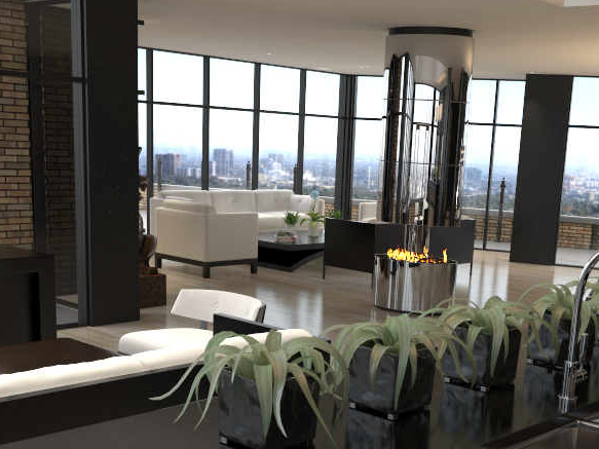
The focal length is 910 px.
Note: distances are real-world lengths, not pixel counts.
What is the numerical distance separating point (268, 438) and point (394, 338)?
18.8 inches

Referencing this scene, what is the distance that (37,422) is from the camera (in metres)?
3.21

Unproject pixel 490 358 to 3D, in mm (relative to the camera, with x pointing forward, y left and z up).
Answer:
(2254, -484, -335)

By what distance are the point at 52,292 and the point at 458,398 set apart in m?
5.14

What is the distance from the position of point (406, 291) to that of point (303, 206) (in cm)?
547

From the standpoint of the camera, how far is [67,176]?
775cm

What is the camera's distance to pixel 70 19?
25.2 ft

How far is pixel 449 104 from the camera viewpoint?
8791 millimetres

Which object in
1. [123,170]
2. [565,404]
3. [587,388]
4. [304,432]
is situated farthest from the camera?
[123,170]

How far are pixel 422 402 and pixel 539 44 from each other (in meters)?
8.24

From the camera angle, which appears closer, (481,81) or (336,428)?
(336,428)

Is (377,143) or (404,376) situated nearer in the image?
(404,376)

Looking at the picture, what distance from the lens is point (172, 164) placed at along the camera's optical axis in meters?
13.4

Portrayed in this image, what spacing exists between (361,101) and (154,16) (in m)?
6.88

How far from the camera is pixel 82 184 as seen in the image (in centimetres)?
781

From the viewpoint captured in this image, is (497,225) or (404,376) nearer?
(404,376)

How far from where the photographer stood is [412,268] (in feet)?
29.4

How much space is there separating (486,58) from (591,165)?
112 inches

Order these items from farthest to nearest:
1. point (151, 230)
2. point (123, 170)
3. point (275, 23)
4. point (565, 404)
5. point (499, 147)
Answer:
point (499, 147) → point (151, 230) → point (275, 23) → point (123, 170) → point (565, 404)

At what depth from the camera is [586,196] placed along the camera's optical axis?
1326 centimetres

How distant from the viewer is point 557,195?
13.3 m

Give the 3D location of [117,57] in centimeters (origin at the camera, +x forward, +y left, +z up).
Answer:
(788, 148, 135)

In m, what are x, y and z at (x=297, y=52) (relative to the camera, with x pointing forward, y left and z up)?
(12.35, 0.01, 2.21)
